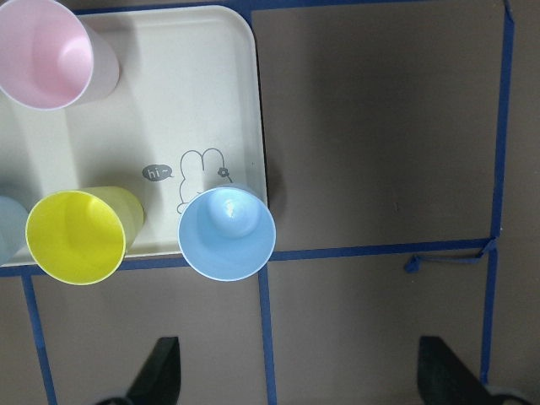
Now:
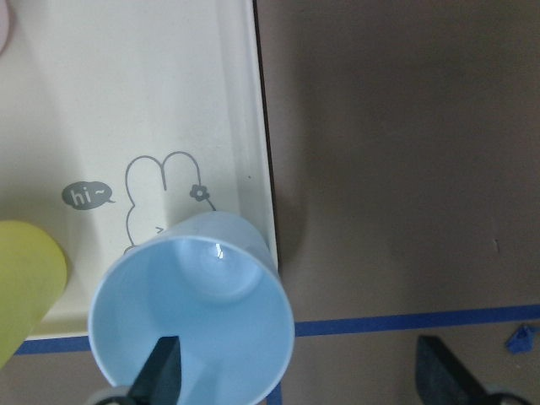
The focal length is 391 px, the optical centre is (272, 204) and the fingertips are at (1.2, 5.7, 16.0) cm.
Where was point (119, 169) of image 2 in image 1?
[177, 157]
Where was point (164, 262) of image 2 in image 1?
[203, 211]
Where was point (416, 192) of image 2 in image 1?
[350, 174]
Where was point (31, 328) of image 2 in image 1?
[127, 250]
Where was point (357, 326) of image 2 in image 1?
[315, 254]
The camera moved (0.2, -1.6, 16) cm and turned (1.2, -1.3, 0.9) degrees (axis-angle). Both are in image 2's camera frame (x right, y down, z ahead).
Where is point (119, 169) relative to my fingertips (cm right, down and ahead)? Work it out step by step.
Same point in image 1: (177, 157)
Lens distortion: small
With the camera's turn undone = (177, 157) rotated by (-1.2, 1.3, -0.9) degrees = (186, 167)
Shift in x = 186 - 119 = 67 px
Pixels from centre = 186 - 272 = -86 px
Depth = (focal length · move right - pixels from centre · move ahead) / shift = (391 · 0.2 - (-86) · 16) / 67 = (78.2 - (-1376)) / 67 = 1454.2 / 67 = 21.7 cm
Right of the camera = (x - centre x) · depth / focal length = (119 - 272) · 21.7 / 391 = -8.5 cm
Down from the camera = (y - centre y) · depth / focal length = (169 - 204) · 21.7 / 391 = -1.9 cm
From the fingertips = (right, down, depth) - fingertips = (-8.5, -1.9, 21.7) - (1.2, 5.7, 16.0) = (-9.7, -7.6, 5.7) cm
Between the fingers? no
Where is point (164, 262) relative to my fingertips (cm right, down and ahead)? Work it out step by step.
Same point in image 1: (203, 211)
Lens distortion: small
With the camera's turn undone = (203, 211) rotated by (-1.2, 1.3, -0.9) degrees = (212, 220)
Shift in x = 212 - 164 = 48 px
Pixels from centre = 212 - 272 = -60 px
Depth = (focal length · move right - pixels from centre · move ahead) / shift = (391 · 0.2 - (-60) · 16) / 48 = (78.2 - (-960)) / 48 = 1038.2 / 48 = 21.6 cm
Right of the camera = (x - centre x) · depth / focal length = (164 - 272) · 21.6 / 391 = -6.0 cm
Down from the camera = (y - centre y) · depth / focal length = (262 - 204) · 21.6 / 391 = 3.2 cm
From the fingertips = (right, down, depth) - fingertips = (-6.0, 3.2, 21.6) - (1.2, 5.7, 16.0) = (-7.2, -2.5, 5.6) cm
Between the fingers? no
